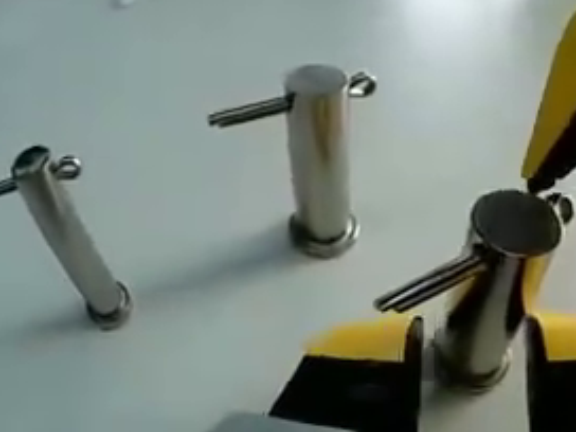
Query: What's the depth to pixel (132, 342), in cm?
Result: Pixel (132, 342) sits about 14.6 cm away.
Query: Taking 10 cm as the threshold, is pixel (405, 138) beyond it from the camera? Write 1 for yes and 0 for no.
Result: 1
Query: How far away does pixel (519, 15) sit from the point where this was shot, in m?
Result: Looks like 0.333 m.
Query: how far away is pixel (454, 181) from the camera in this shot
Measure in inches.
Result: About 7.4 in.
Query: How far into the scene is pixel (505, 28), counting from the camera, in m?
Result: It's about 0.311 m away.
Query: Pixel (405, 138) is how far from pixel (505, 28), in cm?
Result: I'd say 19.1 cm.
